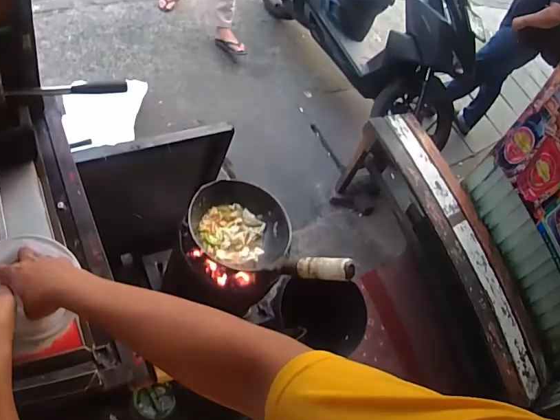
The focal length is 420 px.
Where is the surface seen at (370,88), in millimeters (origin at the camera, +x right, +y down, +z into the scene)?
(519, -629, 2220)

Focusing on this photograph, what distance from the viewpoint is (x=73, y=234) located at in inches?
23.31

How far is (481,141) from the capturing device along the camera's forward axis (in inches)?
102.17

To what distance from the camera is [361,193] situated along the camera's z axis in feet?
6.63

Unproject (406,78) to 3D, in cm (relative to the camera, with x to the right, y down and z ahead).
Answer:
(69.9, -63.9, 208.0)

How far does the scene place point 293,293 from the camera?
8.464ft

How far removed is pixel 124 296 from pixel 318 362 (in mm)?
193

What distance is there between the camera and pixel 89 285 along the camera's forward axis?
395 mm

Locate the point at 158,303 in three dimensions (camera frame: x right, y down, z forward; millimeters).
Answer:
(-108, 89, 375)

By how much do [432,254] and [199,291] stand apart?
52.20 inches

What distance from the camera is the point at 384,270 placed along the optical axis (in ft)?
5.99

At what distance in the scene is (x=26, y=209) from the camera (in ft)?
1.90

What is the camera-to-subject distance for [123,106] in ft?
5.53

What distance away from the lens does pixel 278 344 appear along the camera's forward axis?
13.63 inches
